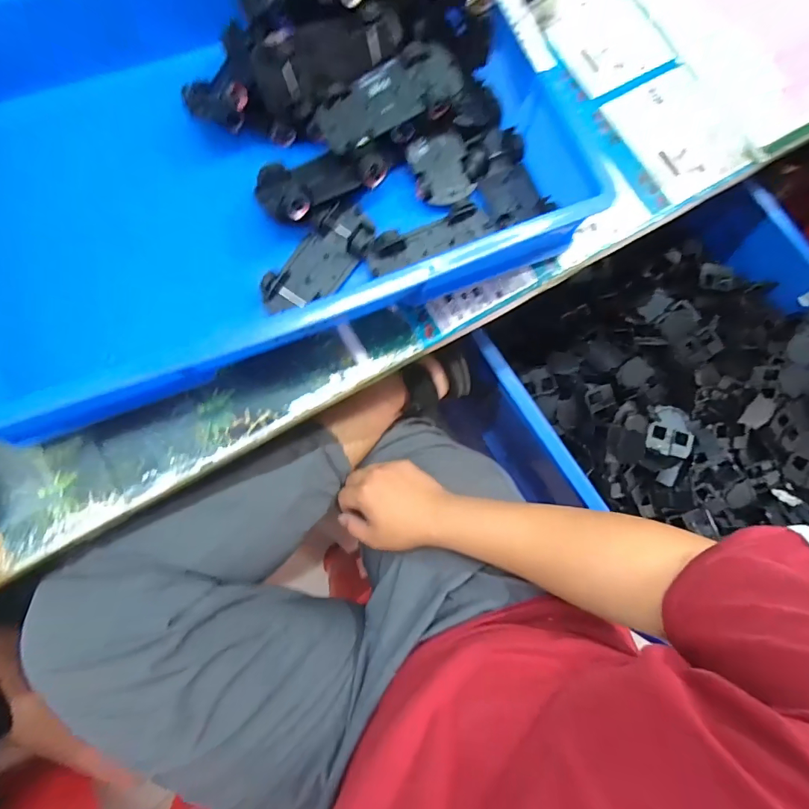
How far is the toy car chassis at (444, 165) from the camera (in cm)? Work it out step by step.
Opposite edges: (405, 156), (484, 156)
Physical size ≈ 7.7 cm
Apparent size = 484 − 405 = 79 px
Focal length ≈ 420 px
Depth = focal length × physical size / apparent size = 420 × 7.7 / 79 = 40.9 cm
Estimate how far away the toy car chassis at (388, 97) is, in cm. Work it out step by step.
Opposite edges: (315, 129), (456, 62)
Physical size ≈ 14.2 cm
Apparent size = √((456 − 315)² + (129 − 62)²) = 156 px
Depth = focal length × physical size / apparent size = 420 × 14.2 / 156 = 38.2 cm
